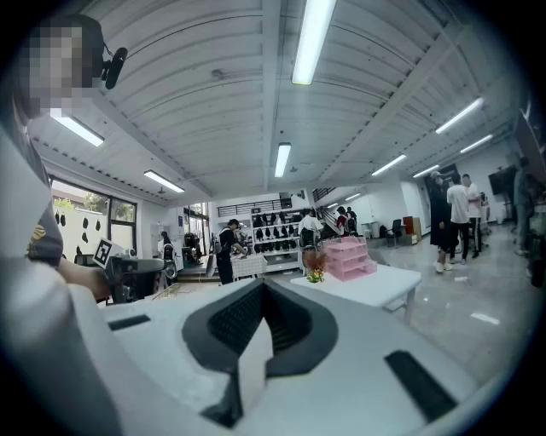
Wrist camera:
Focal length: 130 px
Compute the depth of the organizer at pixel (350,259) in camera coordinates.

2.5 feet

Tell me if point (205,282) is nearer to the camera than 24 feet. Reply YES or NO.

YES

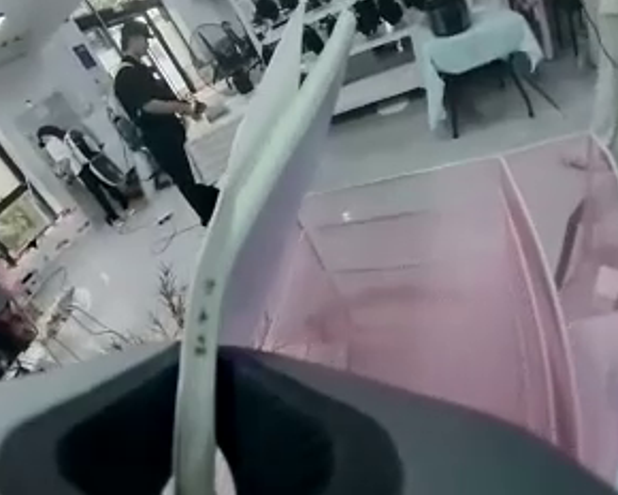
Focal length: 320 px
Compute the depth of point (373,43) in camera coordinates.

7.7 feet

Tell me if point (391,16) is nearer to the camera than 5 feet. Reply YES or NO.

NO

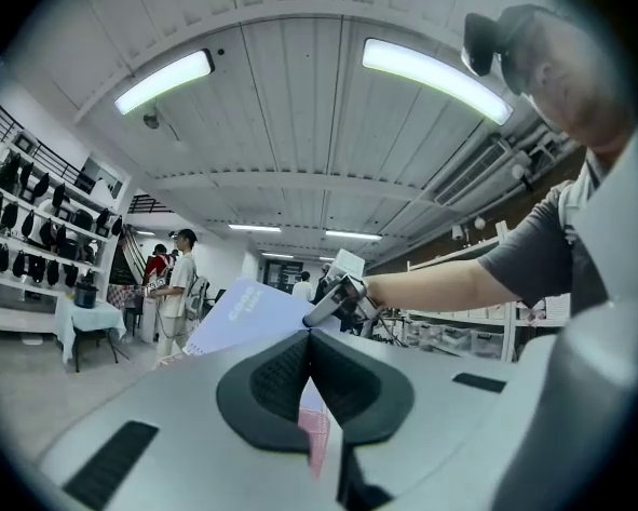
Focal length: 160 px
Compute the depth of point (235,147) in camera coordinates.

5.6 feet

Tell me if point (279,259) is nearer to the camera than 32 feet. Reply YES or NO.

YES

